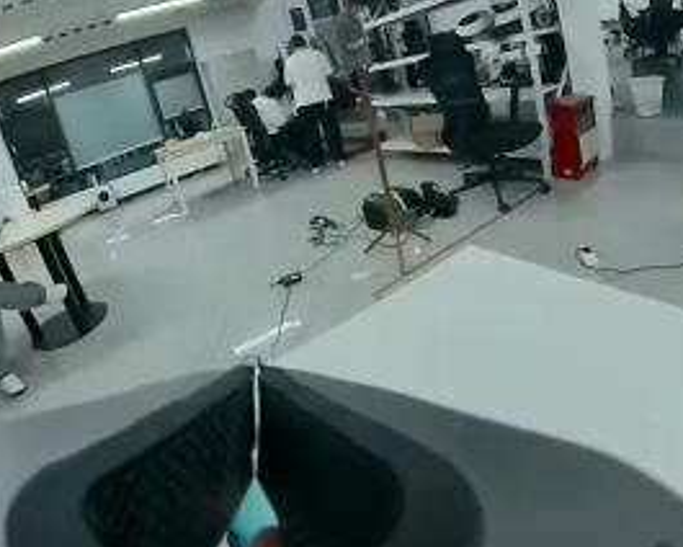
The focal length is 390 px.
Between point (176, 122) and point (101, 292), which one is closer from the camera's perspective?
point (101, 292)

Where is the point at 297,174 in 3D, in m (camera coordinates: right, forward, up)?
(-0.528, 4.752, 1.230)

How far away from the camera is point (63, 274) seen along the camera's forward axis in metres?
2.312

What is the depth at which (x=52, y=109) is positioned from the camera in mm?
4197

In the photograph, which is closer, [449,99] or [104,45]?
[449,99]

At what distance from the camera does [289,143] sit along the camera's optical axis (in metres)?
4.927

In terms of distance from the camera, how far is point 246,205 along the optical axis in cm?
413.1

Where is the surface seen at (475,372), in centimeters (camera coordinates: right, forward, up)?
(15.6, 46.5, -11.7)

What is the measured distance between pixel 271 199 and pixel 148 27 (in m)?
3.433

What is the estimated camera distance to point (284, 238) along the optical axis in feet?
10.300

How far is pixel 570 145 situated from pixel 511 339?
9.271ft

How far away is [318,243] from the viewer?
9.637 ft

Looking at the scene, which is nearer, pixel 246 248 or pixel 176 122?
pixel 246 248

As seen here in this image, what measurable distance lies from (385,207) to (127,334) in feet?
6.299

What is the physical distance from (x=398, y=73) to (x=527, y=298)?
4441 millimetres

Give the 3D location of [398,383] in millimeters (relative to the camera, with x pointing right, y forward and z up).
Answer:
(69, 484, -132)

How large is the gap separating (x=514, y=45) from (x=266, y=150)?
318.4 cm

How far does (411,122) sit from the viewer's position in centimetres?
378.1

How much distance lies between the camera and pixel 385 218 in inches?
107.43

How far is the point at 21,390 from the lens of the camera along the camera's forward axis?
1874 mm

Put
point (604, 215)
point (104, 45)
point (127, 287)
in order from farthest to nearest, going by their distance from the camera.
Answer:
point (104, 45), point (127, 287), point (604, 215)

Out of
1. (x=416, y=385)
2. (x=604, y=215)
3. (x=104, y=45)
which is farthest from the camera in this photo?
(x=104, y=45)

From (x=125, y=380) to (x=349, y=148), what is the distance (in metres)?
4.139
